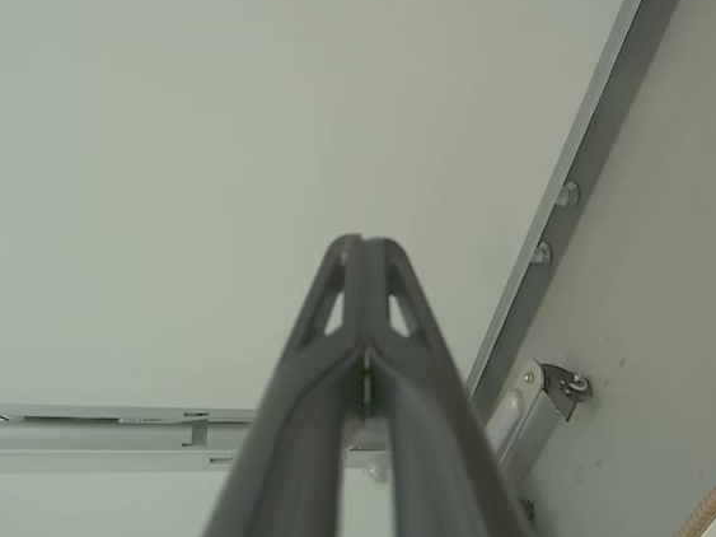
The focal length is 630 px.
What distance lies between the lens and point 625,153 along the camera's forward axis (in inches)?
29.88

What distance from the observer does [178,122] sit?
2.147 feet

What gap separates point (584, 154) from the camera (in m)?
0.846

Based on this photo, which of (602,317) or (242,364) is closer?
(602,317)

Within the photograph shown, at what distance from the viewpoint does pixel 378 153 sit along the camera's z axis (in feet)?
2.354

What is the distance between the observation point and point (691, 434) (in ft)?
2.127

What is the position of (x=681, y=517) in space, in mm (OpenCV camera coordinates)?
(327, 250, 661)

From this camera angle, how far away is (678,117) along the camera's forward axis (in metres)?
0.674

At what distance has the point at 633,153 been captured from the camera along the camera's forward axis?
0.745 metres

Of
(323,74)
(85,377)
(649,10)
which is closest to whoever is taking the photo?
(323,74)

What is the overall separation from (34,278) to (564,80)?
65.9 centimetres

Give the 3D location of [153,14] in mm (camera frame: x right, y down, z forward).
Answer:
(-199, -247, 581)

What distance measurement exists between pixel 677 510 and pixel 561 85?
46.3 cm

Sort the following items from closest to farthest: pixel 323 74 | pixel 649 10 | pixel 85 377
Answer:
1. pixel 323 74
2. pixel 649 10
3. pixel 85 377

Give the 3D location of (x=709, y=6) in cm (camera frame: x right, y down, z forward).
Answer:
(36.9, -27.4, 63.2)

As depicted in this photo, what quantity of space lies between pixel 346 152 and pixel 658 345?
0.402m

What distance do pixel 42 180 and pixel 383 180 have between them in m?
0.382

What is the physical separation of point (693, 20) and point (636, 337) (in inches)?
14.06

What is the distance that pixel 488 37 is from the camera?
2.124 feet

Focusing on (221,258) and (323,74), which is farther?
(221,258)

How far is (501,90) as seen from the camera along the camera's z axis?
68.9cm

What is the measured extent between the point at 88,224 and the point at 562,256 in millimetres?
624

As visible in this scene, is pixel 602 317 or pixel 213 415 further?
pixel 213 415
